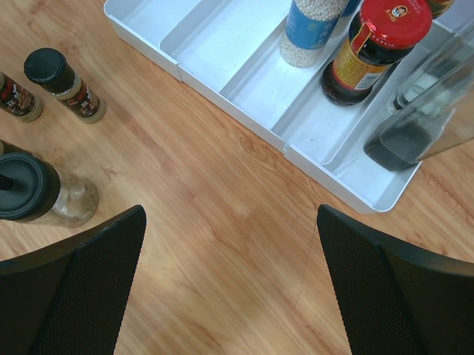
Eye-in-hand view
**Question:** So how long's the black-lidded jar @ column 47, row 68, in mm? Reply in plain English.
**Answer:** About 106 mm.

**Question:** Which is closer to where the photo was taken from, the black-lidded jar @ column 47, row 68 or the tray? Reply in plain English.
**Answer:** The black-lidded jar is in front.

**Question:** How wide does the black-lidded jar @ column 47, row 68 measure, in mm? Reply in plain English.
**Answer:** About 35 mm.

